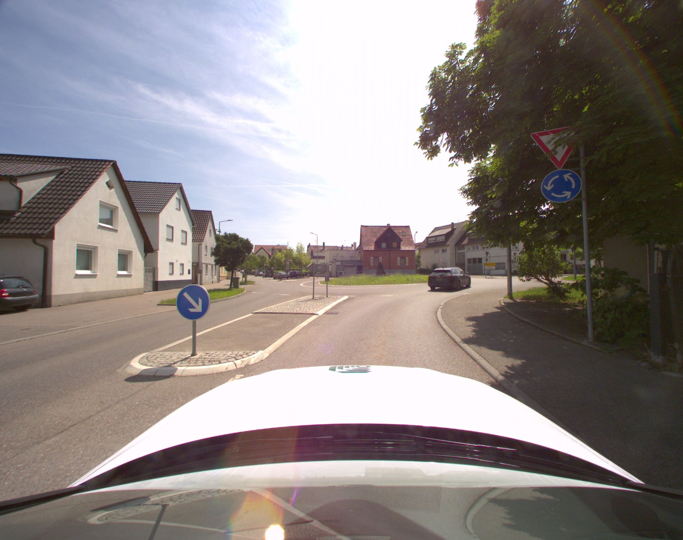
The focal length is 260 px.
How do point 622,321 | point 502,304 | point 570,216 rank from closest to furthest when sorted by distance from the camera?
1. point 622,321
2. point 570,216
3. point 502,304

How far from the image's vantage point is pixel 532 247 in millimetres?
9246

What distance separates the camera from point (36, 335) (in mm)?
6189

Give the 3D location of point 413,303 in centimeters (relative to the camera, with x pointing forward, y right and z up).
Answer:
(1041, 274, -141)

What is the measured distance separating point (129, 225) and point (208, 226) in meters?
15.7

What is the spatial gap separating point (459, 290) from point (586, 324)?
1166cm

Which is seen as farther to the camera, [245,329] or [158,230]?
[158,230]

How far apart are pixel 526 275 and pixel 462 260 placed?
151 feet

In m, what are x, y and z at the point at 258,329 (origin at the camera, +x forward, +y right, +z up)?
(6.46, -2.23, -1.51)

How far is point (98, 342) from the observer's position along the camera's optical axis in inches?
218

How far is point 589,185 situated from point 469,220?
3.70 meters

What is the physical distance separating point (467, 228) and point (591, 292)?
4.27 metres

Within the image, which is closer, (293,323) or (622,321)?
(622,321)

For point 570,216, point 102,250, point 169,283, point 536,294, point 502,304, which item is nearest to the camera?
point 570,216

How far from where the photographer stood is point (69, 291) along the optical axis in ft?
38.7

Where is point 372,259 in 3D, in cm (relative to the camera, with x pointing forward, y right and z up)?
(4587, 470, 169)

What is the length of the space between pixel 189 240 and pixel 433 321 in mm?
24992

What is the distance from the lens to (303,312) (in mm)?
8792

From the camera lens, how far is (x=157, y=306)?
11.0m

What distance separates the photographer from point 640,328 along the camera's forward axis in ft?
13.9

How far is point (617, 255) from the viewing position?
25.1 feet

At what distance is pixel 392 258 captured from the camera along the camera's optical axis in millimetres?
46063
